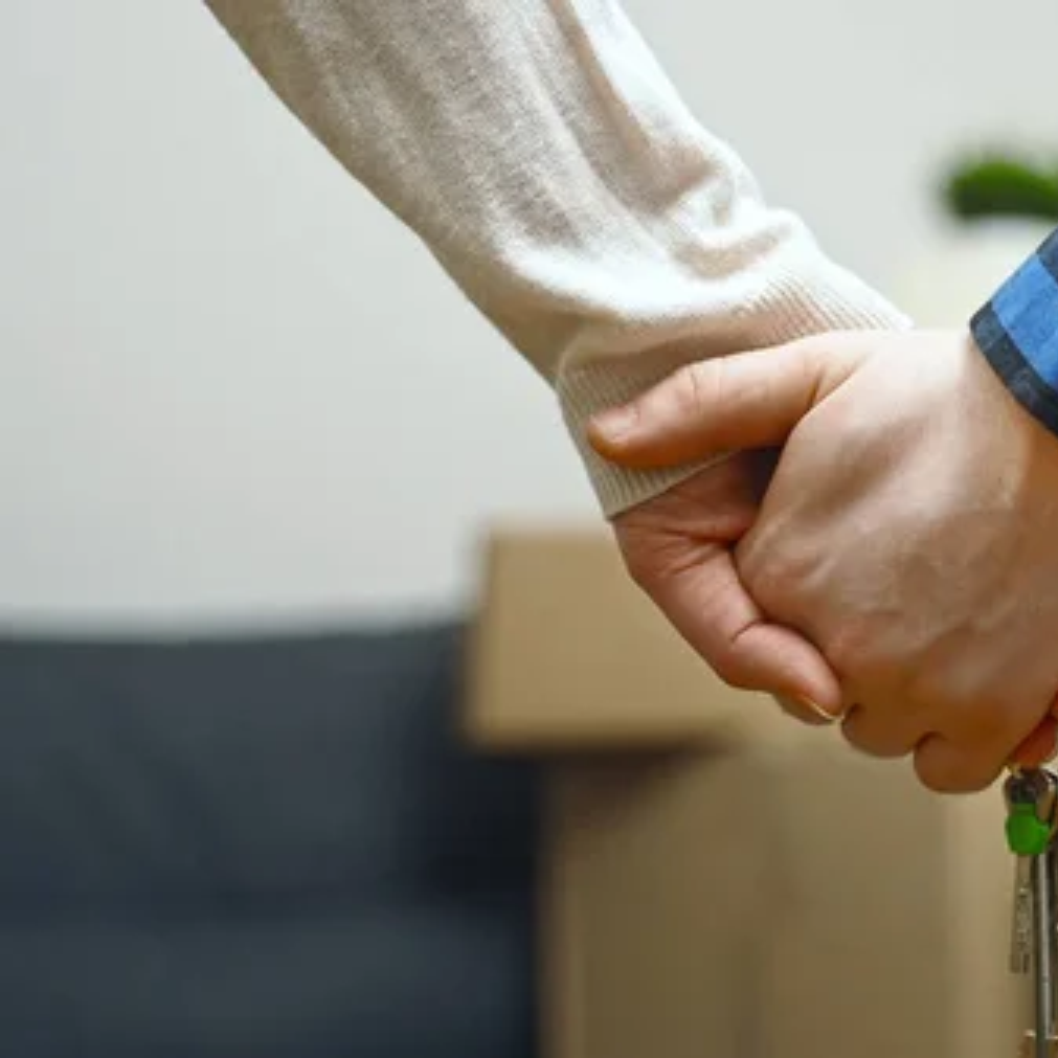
In this picture, how far from the camera is pixel (513,302)? No need to be exact.
Roughly 90 centimetres
Which is farther out, the knit sweater cuff at (720,337) or pixel (868,864)?
Pixel (868,864)
Estimate the camera's range to pixel (748,616). No need to be exact.
Roughly 92 centimetres
Let me know the depth of pixel (955,550). No need to be exact.
Roughly 89 centimetres
